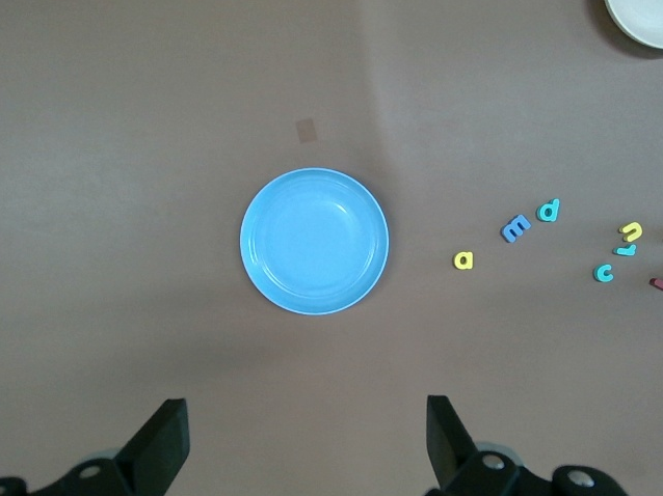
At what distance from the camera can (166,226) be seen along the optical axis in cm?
56.1

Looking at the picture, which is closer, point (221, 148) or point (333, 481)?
point (221, 148)

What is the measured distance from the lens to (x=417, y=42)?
1.743 ft

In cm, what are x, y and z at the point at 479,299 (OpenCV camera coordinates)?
(21.2, 7.4, 57.3)

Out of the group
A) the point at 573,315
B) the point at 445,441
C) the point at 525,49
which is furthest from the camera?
the point at 573,315

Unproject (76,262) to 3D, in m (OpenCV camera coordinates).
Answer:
(-0.360, 0.020, 0.567)

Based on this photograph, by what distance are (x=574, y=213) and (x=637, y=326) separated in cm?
19.6

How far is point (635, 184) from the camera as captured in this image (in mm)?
554

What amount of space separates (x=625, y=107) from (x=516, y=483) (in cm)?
62.1

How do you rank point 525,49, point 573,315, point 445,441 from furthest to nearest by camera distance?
point 573,315 → point 525,49 → point 445,441

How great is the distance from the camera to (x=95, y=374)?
58.7 cm

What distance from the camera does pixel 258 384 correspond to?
0.589 metres

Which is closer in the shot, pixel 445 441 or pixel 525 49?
pixel 445 441

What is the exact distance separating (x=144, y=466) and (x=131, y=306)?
20.23 inches

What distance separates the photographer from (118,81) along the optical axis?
0.537 metres

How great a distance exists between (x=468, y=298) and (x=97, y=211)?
1.757 ft

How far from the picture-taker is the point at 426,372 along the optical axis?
58.7cm

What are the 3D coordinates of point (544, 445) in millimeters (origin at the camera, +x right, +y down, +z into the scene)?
(324, 302, 602)

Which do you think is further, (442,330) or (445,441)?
(442,330)

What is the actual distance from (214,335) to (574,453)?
572 millimetres

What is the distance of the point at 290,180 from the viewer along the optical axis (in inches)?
21.13

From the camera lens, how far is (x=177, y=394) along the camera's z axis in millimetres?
591

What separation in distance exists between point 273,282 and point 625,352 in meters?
0.524
